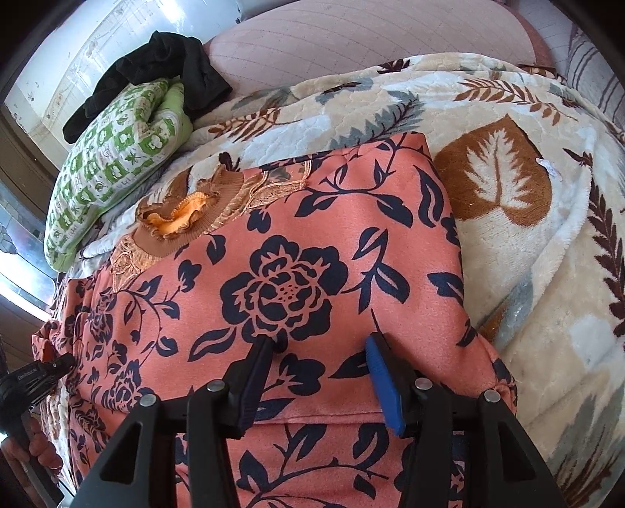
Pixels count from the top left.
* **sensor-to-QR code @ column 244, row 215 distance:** No QR code visible
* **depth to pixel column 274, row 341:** 4.8in
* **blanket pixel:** column 508, row 234
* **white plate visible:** Nope
